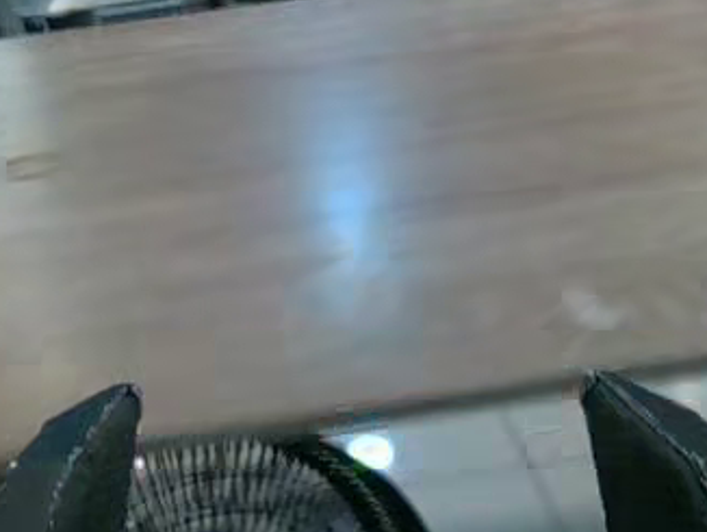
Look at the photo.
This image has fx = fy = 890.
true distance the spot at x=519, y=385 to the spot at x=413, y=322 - 2 inches.
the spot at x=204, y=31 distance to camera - 33 inches.
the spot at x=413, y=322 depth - 13 inches.
